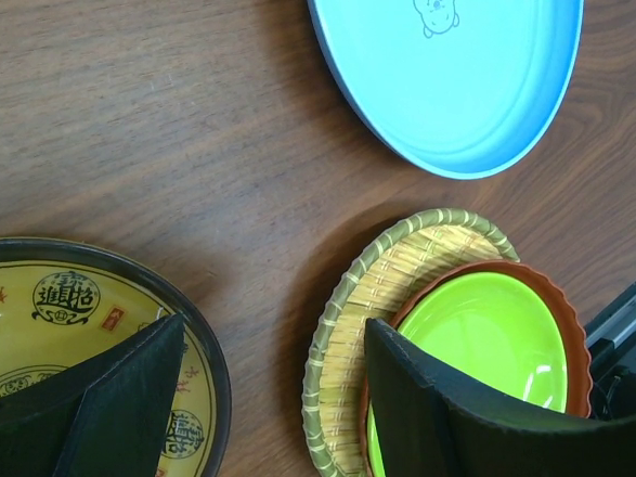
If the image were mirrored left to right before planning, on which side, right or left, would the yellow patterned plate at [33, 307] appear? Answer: right
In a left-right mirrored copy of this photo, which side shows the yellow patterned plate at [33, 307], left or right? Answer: right
